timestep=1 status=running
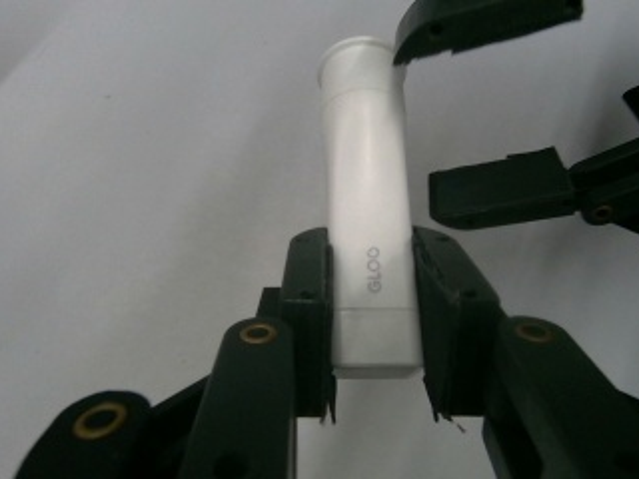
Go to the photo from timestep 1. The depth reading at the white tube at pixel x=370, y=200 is 8.8 cm.
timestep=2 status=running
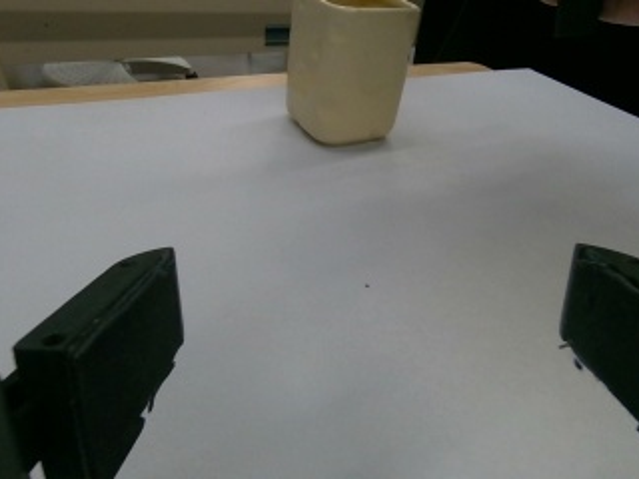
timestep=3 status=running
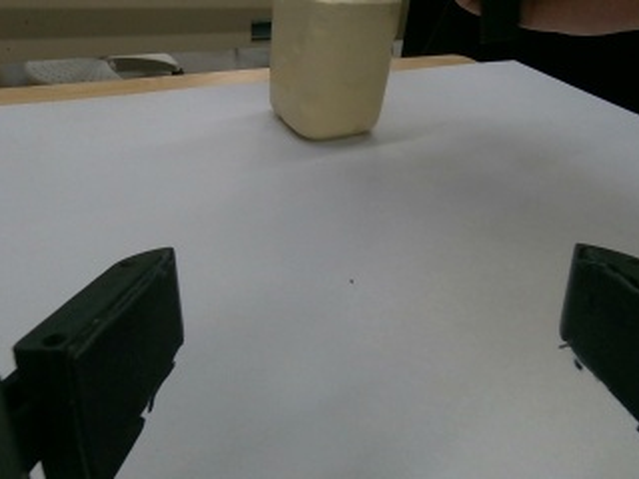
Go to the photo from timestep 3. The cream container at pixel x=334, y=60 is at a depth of 32.0 cm.
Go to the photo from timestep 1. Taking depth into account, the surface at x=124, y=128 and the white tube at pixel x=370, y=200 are 16.9 cm apart.
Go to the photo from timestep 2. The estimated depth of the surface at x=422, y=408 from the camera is 18.9 cm.
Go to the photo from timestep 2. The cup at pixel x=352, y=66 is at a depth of 32.3 cm.
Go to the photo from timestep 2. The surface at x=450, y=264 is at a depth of 26.7 cm.
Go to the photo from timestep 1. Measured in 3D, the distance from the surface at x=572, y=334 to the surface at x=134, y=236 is 19.5 cm.
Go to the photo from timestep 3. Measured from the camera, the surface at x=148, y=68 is 184.3 cm away.
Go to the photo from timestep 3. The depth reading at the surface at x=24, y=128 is 33.6 cm.
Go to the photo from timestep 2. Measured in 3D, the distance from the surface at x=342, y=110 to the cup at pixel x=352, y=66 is 3.5 cm.
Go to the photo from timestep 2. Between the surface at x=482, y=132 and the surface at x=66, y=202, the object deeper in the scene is the surface at x=482, y=132.
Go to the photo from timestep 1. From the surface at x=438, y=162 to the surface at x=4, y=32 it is 23.7 cm.
